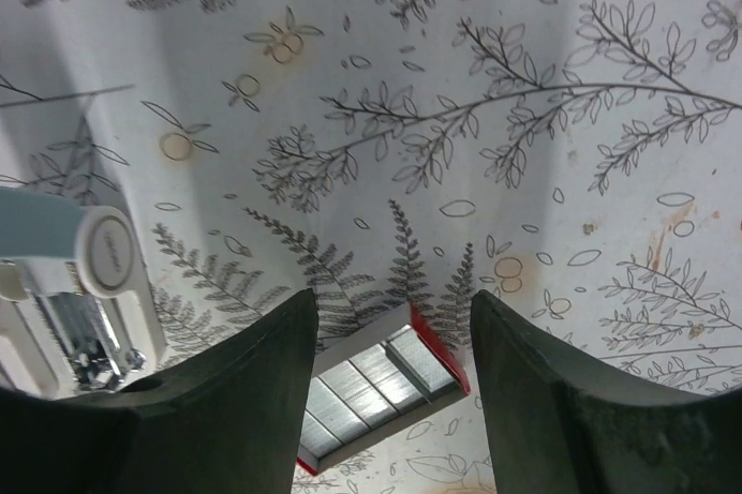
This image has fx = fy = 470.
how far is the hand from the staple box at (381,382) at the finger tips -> around 3.2 centimeters
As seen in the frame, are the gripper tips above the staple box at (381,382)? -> yes
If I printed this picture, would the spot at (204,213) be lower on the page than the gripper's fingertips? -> no
